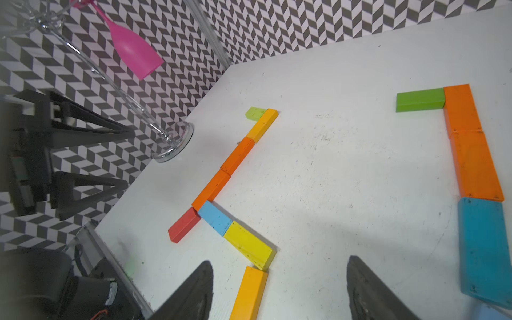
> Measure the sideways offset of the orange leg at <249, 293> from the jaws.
left by 3 cm
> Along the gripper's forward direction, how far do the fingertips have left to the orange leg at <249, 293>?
7 cm
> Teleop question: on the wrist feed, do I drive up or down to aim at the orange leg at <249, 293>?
down
